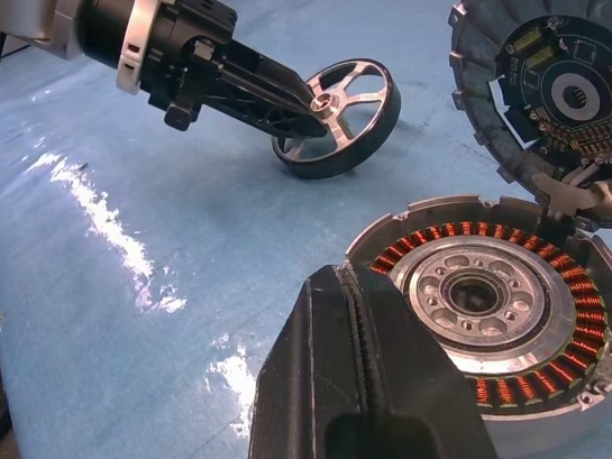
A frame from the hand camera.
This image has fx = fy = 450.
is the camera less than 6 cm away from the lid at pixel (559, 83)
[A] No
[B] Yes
[A] No
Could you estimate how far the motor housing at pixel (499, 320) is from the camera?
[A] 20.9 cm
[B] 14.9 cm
[B] 14.9 cm
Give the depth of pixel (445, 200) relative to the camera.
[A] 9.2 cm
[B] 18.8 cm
[B] 18.8 cm
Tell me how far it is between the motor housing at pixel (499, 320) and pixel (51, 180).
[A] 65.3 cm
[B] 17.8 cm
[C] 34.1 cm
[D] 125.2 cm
[C] 34.1 cm
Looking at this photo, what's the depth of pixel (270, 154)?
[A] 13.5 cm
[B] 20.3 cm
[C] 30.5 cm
[C] 30.5 cm
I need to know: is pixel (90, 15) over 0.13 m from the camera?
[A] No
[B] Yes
[B] Yes
